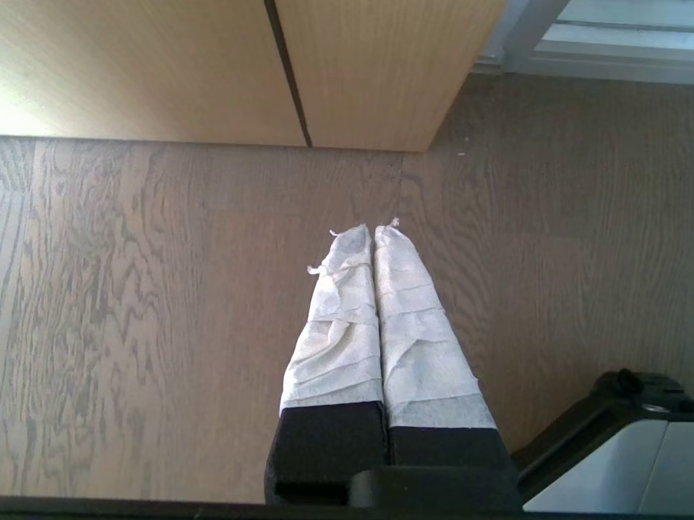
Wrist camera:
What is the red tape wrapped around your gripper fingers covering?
The wrapping on my gripper fingers is white, not red, and it covers most of their length down to the tips.

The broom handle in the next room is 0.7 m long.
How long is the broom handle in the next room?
0.7 m

Please report the distance between the lens and the wood floor near <76, 289>.
~61.9 cm

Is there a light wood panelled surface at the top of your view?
Yes, there is a light wood panelled surface at the top of my view.

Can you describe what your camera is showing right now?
My camera looks down past two wrapped gripper fingers at a wood floor, with a light wooden piece of furniture ahead and a black and pale object at the lower right.

